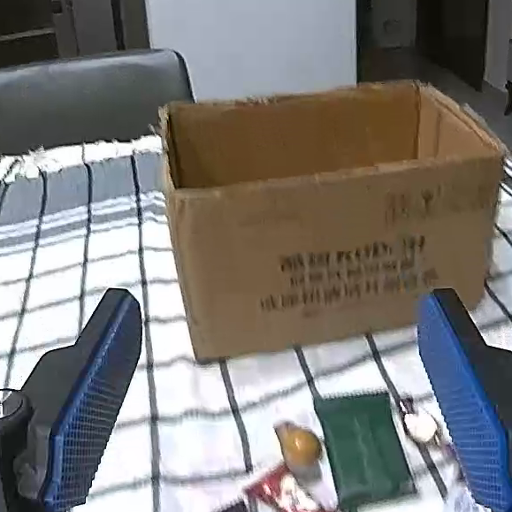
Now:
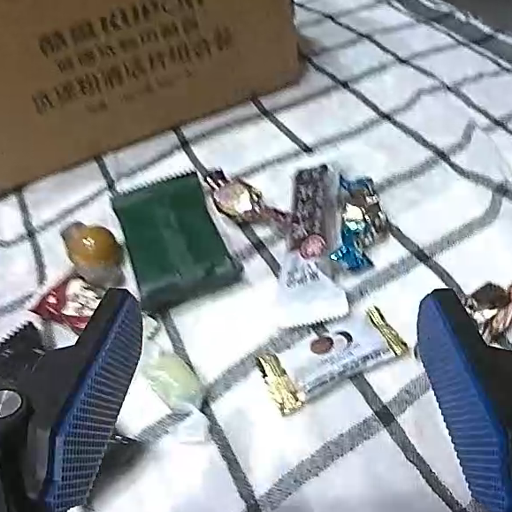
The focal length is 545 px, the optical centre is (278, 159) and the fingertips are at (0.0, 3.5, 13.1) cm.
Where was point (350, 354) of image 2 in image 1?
out of view
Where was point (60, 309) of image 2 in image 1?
[275, 499]
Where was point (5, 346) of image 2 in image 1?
out of view
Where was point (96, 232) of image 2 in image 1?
[305, 434]
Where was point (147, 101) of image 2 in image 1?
[351, 312]
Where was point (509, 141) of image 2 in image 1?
out of view
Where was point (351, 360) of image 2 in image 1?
out of view
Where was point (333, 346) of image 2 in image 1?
out of view
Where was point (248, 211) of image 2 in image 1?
[429, 440]
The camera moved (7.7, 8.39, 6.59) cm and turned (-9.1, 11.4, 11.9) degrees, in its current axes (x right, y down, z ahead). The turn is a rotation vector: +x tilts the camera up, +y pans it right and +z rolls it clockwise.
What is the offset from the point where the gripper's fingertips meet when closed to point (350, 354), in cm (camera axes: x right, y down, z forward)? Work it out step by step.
Same point in image 1: out of view, so can't triangulate
Depth by eye: about 20.4 cm
Right of the camera: about 2.8 cm
Down from the camera: about 7.7 cm
From the fingertips = (right, down, depth) - fingertips = (2.8, 7.7, 20.4) - (0.0, 3.5, 13.1) = (2.8, 4.2, 7.3) cm
Between the fingers? no
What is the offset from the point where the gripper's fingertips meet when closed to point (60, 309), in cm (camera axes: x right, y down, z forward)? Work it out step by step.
Same point in image 1: (275, 499)
Lens distortion: too large to triangulate
Depth by eye: about 22.8 cm
Right of the camera: about -10.0 cm
Down from the camera: about 6.8 cm
From the fingertips = (right, down, depth) - fingertips = (-10.0, 6.8, 22.8) - (0.0, 3.5, 13.1) = (-10.0, 3.3, 9.7) cm
Between the fingers? no
